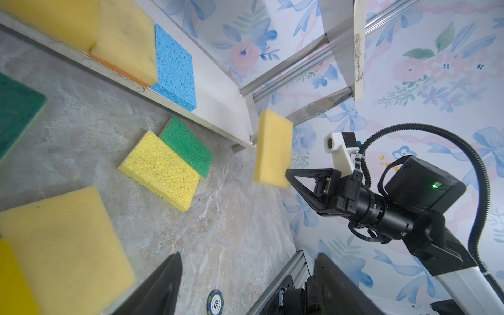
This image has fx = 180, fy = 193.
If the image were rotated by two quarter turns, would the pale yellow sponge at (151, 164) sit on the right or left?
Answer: right
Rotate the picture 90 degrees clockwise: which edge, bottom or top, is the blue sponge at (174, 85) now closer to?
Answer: top
